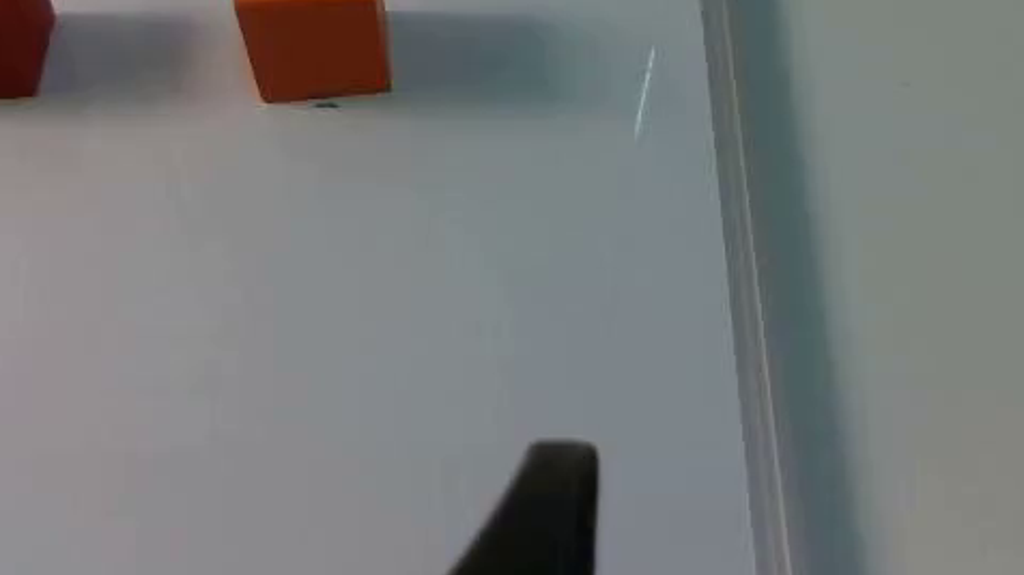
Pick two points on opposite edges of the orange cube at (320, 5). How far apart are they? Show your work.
Actual span ≈ 5.0 cm
Edges: (237, 12), (381, 1)
Apparent span = √((381 − 237)² + (12 − 1)²) = 144 px
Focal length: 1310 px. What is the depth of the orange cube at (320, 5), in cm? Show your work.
Depth = focal length × actual span / apparent span = 1310 × 5.0 / 144 = 45.5 cm
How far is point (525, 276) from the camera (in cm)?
45.2
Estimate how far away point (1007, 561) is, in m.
0.392
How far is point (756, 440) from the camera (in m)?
0.413
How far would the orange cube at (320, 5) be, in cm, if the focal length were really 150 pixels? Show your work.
Depth = focal length × actual span / apparent span = 150 × 5.0 / 144 = 5.2 cm
